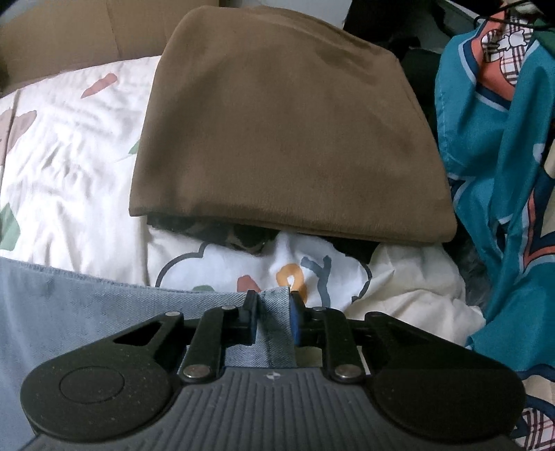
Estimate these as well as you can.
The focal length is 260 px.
Q1. Next: the folded brown garment at 287,138 or point 341,320, which is closer to the camera?
A1. point 341,320

Q2. Next: point 216,251 or point 261,354, which is closer to the camera?
A2. point 261,354

Q3. distance camera point 252,101
Report lengths in m.
A3. 0.175

Q4. In this picture, how far from the camera is point 144,226 in m?
A4. 0.192

Q5. Distance of point 342,186 from the lens in m?
A5. 0.182

Q6. How much is the distance from point 261,354 to point 144,226 in m?
A6. 0.138

Q7. please estimate depth for point 450,336
Report lengths in m.
A7. 0.172

